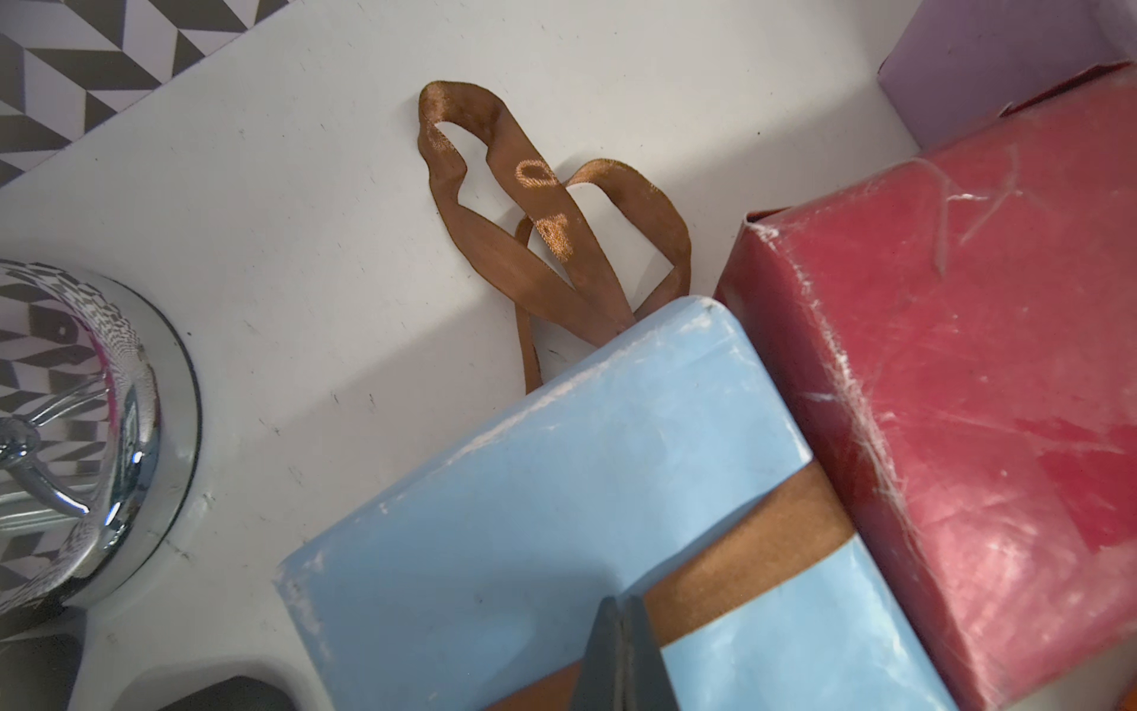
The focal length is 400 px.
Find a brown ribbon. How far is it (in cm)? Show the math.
Pixel: (586, 307)
Opposite edges: (459, 248), (627, 165)
Size in the image = sqrt((627 - 459)^2 + (248 - 165)^2) = 187 px
Physical size ≈ 8.8 cm
Distance = focal length * physical size / size in the image = 400 * 8.8 / 187 = 18.8 cm
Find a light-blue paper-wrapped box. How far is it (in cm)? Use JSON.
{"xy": [444, 596], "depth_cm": 9.2}
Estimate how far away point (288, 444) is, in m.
0.187
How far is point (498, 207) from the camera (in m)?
0.196
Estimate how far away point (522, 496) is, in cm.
9.4
